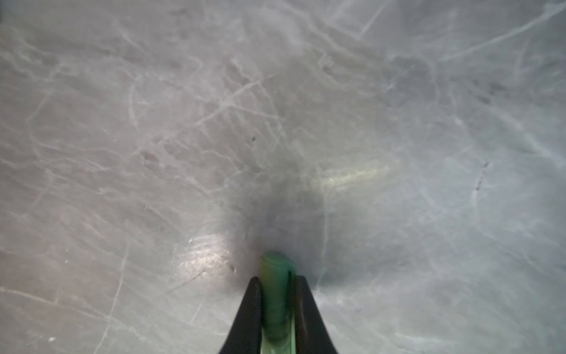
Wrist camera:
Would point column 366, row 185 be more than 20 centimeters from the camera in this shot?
No.
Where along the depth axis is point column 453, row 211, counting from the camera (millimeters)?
98 millimeters or so.
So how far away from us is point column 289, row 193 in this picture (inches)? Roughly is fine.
4 inches from the camera.
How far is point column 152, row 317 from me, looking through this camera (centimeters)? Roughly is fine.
Depth: 11 centimeters.
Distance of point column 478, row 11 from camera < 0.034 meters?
No.
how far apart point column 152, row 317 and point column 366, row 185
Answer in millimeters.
approx 126 millimeters
